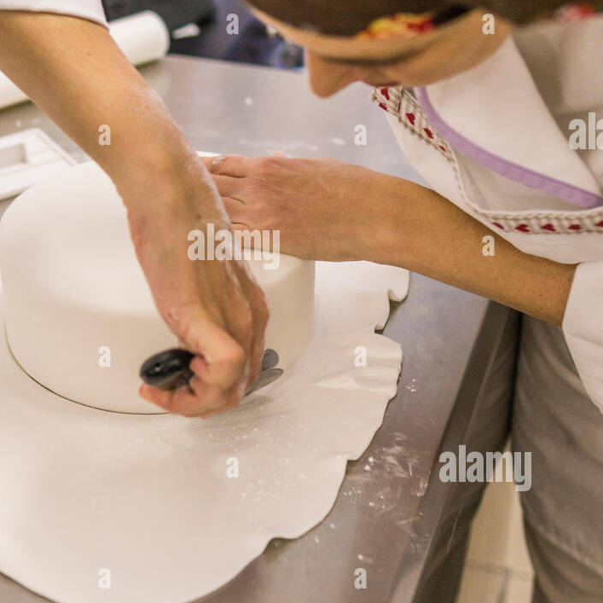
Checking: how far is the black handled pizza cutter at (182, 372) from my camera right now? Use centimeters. 109.7 centimetres
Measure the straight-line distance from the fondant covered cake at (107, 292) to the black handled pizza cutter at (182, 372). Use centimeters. 9.5 centimetres
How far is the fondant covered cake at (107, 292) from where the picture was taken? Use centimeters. 114.2 centimetres
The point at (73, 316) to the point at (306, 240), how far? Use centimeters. 20.2 centimetres
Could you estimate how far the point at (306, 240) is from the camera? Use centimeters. 120.6 centimetres
